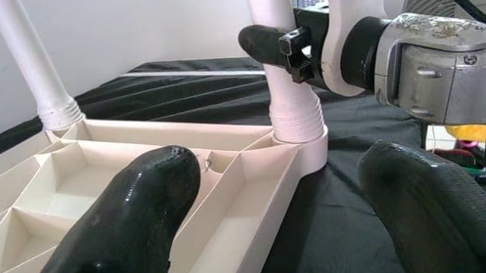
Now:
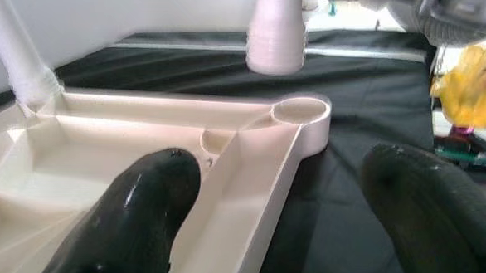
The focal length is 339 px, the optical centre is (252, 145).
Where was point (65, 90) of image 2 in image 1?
[87, 117]
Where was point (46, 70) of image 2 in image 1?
[70, 100]
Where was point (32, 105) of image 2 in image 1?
[57, 132]
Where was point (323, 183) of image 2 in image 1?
[321, 197]
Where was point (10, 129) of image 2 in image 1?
[37, 153]
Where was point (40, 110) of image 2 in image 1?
[63, 136]
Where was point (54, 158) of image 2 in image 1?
[76, 178]
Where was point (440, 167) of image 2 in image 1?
on the gripper
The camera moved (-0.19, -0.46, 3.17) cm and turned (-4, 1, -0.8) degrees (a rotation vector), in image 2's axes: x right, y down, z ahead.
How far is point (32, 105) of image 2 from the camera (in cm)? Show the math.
Match in image 1: (57, 132)
Lens distortion: small
With the camera's turn undone = (57, 132) rotated by (4, -1, 0.8) degrees = (48, 105)
Shift in x = 48 - 32 = 16 px
Pixels from centre = 48 - 252 = -204 px
Depth = (focal length · move right - pixels from centre · move ahead) / shift = (339 · (-0.19) - (-204) · 3.17) / 16 = (-64.41 - (-646.68)) / 16 = 582.27 / 16 = 36.4 cm
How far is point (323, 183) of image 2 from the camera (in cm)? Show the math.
Match in image 1: (321, 197)
Lens distortion: small
With the camera's turn undone = (321, 197) rotated by (4, -1, 0.8) degrees = (314, 174)
Shift in x = 314 - 323 = -9 px, too small to triangulate
Estimated depth ≈ 27.7 cm
